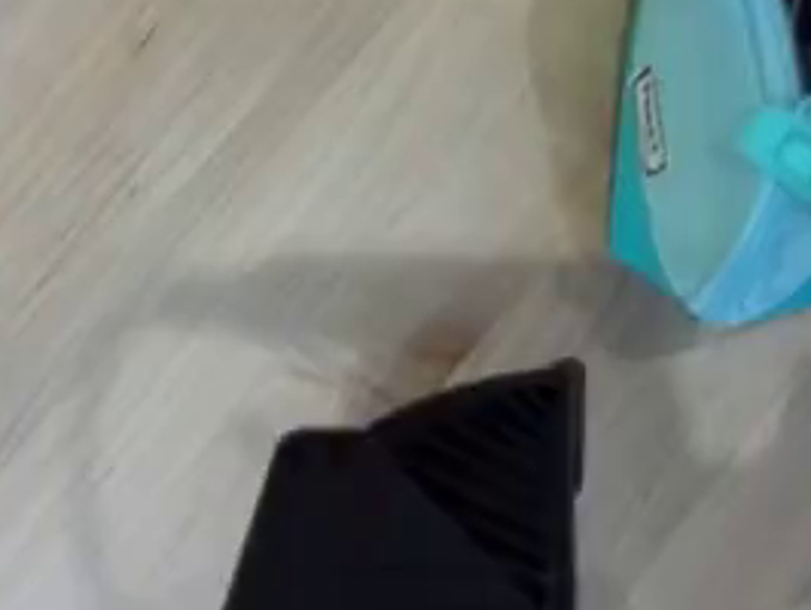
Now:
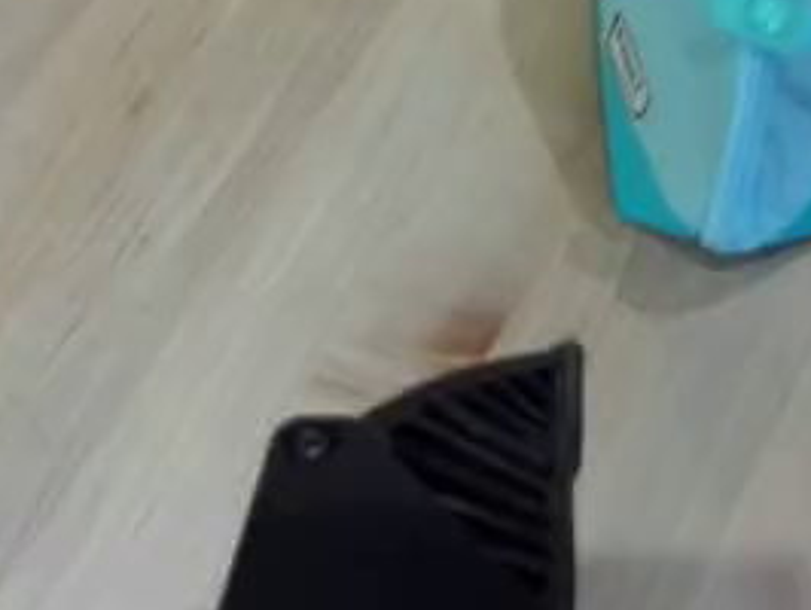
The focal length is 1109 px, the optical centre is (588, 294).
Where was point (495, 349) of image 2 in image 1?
[472, 360]
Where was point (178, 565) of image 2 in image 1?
[135, 524]
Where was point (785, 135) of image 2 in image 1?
[786, 241]
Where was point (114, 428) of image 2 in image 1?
[86, 380]
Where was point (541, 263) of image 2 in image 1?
[526, 284]
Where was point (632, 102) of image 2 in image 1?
[647, 158]
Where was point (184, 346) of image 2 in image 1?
[164, 308]
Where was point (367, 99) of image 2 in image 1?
[380, 78]
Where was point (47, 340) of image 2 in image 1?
[27, 279]
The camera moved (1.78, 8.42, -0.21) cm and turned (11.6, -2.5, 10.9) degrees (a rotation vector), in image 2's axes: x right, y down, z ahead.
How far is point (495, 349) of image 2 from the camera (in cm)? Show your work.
Match in image 1: (472, 360)
Lens distortion: small
Without the rotation = (472, 360) rotated by (-11.6, 2.5, -10.9) degrees = (554, 606)
Shift in y = 606 - 349 = 257 px
Pixels from centre = 606 - 294 = 312 px
Depth = (focal length × move down - pixels from centre × move ahead) / shift = (1109 × 8.42 - 312 × (-0.21)) / 257 = (9337.78 - (-65.52)) / 257 = 9403.3 / 257 = 36.6 cm
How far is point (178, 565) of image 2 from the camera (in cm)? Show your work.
Match in image 1: (135, 524)
Lens distortion: small
Without the rotation = (135, 524) rotated by (-11.6, 2.5, -10.9) degrees = (236, 849)
Shift in y = 849 - 565 = 284 px
Pixels from centre = 849 - 294 = 555 px
Depth = (focal length × move down - pixels from centre × move ahead) / shift = (1109 × 8.42 - 555 × (-0.21)) / 284 = (9337.78 - (-116.55)) / 284 = 9454.33 / 284 = 33.3 cm
